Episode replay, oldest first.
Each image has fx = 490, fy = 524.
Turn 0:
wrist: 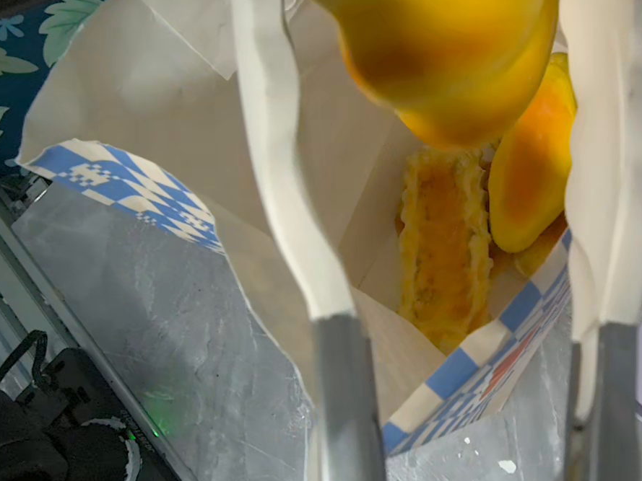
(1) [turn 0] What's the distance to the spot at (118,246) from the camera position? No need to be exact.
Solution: 0.53 meters
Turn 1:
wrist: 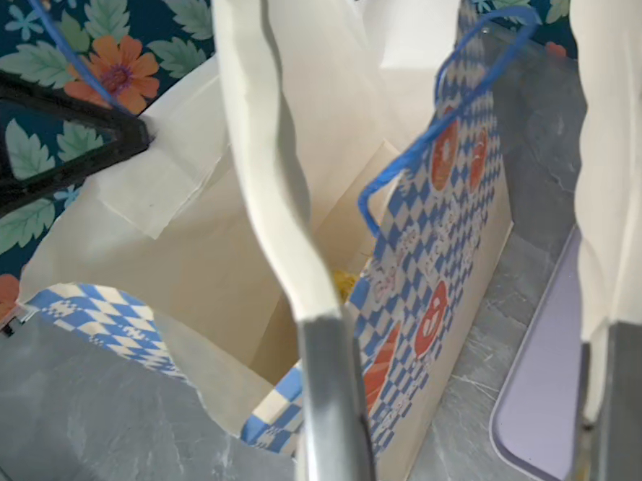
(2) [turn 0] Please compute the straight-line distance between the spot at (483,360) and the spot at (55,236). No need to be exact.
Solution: 0.52 meters
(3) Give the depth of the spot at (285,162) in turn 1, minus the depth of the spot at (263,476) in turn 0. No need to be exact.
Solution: -0.33 meters
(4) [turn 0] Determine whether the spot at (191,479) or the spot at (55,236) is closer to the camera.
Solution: The spot at (191,479)
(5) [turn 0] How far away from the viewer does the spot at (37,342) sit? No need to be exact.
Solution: 0.52 meters
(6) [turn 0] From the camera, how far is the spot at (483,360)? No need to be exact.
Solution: 0.11 meters
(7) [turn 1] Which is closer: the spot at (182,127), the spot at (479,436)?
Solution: The spot at (182,127)
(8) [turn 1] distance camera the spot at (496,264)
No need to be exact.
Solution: 0.49 meters
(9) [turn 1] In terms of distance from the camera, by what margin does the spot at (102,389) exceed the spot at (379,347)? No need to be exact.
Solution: 0.32 meters
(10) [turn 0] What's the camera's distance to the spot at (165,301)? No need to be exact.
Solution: 0.49 meters
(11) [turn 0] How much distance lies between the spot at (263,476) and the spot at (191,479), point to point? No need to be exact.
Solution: 0.06 meters
